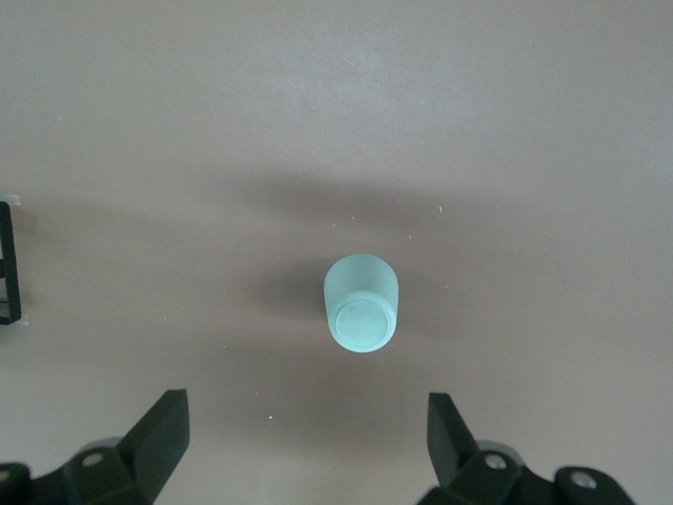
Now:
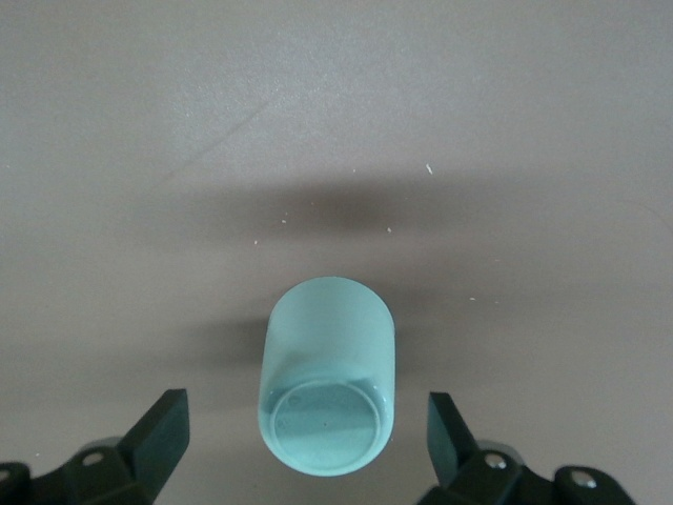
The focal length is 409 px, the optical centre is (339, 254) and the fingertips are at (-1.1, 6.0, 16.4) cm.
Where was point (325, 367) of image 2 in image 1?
[368, 295]
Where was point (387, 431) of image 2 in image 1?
[391, 333]
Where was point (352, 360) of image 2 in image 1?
[382, 295]
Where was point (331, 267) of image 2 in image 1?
[371, 250]
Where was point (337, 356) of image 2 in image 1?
[375, 291]
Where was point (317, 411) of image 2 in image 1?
[360, 316]
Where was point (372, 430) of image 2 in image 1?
[385, 330]
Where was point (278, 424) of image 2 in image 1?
[339, 319]
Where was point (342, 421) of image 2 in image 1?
[371, 322]
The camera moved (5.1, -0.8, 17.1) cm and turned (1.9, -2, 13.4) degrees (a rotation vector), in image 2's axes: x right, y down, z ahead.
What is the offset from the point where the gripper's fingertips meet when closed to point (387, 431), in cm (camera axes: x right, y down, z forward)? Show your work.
Same point in image 1: (391, 333)
Lens distortion: small
With the camera's turn undone = (391, 333) rotated by (-1.9, 2, -13.4) degrees = (425, 331)
Parallax in y = 331 - 431 = -100 px
Pixels from centre = 331 - 254 = 77 px
Depth = (focal length × move down - pixels from centre × move ahead) / parallax = (409 × (-0.8) - 77 × 17.1) / (-100) = (-327.2 - 1316.7) / (-100) = -1643.9 / (-100) = 16.4 cm
Right of the camera = (x - centre x) × depth / focal length = (387 - 339) × 16.4 / 409 = 1.9 cm
Down from the camera = (y - centre y) × depth / focal length = (431 - 254) × 16.4 / 409 = 7.1 cm
Offset = (right, down, depth) - fingertips = (1.9, 7.1, 16.4) - (-1.1, 6.0, 16.4) = (3.0, 1.1, 0.0) cm
If I closed now, would that point be between the fingertips? maybe
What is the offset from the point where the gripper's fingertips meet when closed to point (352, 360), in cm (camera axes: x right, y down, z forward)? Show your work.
Same point in image 1: (382, 295)
Lens distortion: small
With the camera's turn undone = (382, 295) rotated by (-1.9, 2, -13.4) degrees = (407, 296)
Parallax in y = 296 - 360 = -64 px
Pixels from centre = 296 - 254 = 42 px
Depth = (focal length × move down - pixels from centre × move ahead) / parallax = (409 × (-0.8) - 42 × 17.1) / (-64) = (-327.2 - 718.2) / (-64) = -1045.4 / (-64) = 16.3 cm
Right of the camera = (x - centre x) × depth / focal length = (352 - 339) × 16.3 / 409 = 0.5 cm
Down from the camera = (y - centre y) × depth / focal length = (360 - 254) × 16.3 / 409 = 4.2 cm
Offset = (right, down, depth) - fingertips = (0.5, 4.2, 16.3) - (-1.1, 6.0, 16.4) = (1.6, -1.8, -0.1) cm
If I closed now, would that point be between the fingertips? maybe
